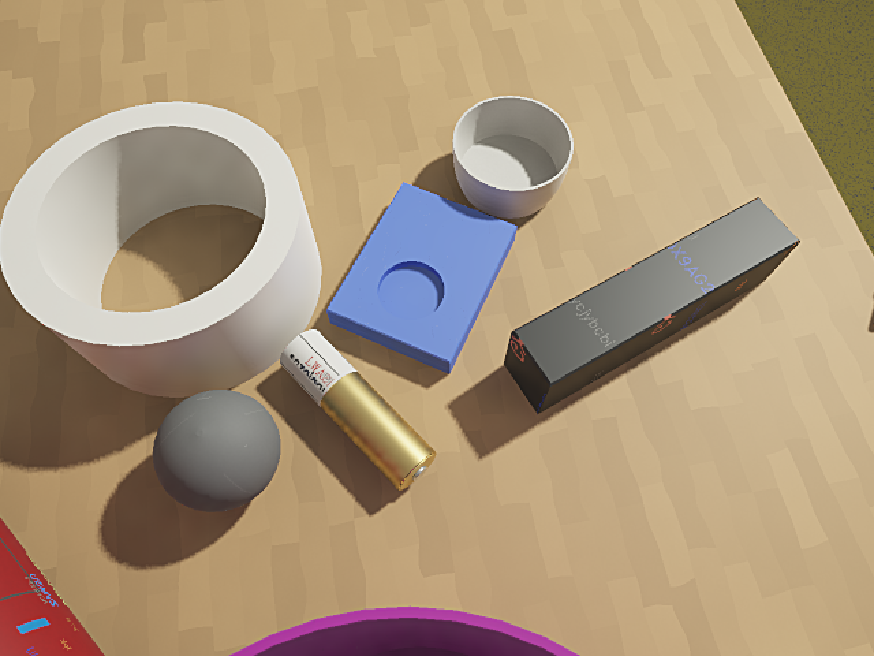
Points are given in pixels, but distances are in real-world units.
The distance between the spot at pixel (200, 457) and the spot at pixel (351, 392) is 5.4 cm.
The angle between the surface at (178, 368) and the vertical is 0 deg.
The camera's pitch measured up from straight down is 25 deg.
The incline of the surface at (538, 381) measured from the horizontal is 89 deg.
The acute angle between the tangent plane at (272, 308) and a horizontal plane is 90 deg.
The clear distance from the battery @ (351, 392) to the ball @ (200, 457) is 1.6 cm.
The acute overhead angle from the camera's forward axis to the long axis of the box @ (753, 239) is 59 deg.
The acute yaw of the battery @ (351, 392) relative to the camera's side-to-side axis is 46 deg.
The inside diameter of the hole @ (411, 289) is 2.6 cm.
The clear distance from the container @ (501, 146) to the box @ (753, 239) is 4.9 cm.
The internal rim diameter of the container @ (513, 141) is 4.8 cm.
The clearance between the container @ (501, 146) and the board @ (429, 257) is 0.5 cm.
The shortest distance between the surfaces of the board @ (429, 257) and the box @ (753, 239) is 1.7 cm.
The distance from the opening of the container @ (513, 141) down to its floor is 2.0 cm.
